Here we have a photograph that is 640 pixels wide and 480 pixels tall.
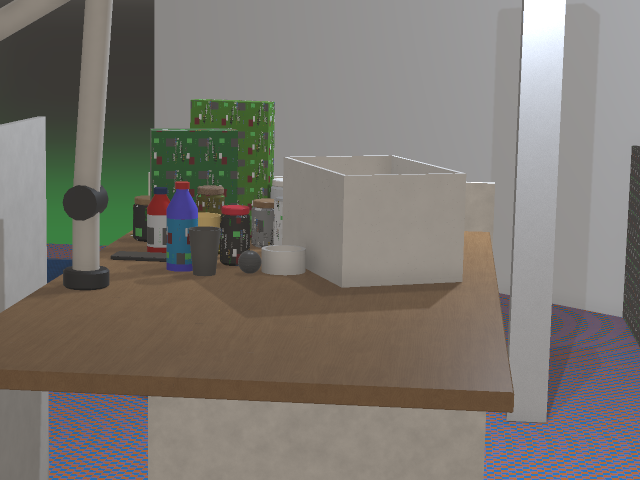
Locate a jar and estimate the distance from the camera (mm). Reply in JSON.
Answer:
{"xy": [262, 222], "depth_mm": 3169}

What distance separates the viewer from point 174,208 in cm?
284.5

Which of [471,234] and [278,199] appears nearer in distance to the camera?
[278,199]

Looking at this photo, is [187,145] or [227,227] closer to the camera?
[227,227]

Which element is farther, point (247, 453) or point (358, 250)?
point (247, 453)

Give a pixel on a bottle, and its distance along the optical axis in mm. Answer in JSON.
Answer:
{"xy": [179, 228], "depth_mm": 2846}

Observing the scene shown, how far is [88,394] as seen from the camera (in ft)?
15.404

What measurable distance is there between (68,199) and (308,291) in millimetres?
488

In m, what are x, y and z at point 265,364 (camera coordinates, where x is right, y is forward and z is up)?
(-0.082, 2.100, -0.188)

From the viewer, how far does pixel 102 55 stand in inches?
102.04

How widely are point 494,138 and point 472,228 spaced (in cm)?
306.8

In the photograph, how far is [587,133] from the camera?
6.172 metres

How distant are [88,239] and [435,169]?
74.0 centimetres

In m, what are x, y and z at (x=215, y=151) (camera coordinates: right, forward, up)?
(-0.235, 3.125, 0.199)

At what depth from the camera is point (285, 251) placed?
9.328ft

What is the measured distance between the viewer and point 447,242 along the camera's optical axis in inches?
109.63

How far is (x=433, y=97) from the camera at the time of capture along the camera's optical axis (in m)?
6.821

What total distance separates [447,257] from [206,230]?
19.50 inches

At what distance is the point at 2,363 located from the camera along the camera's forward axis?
2.074 metres
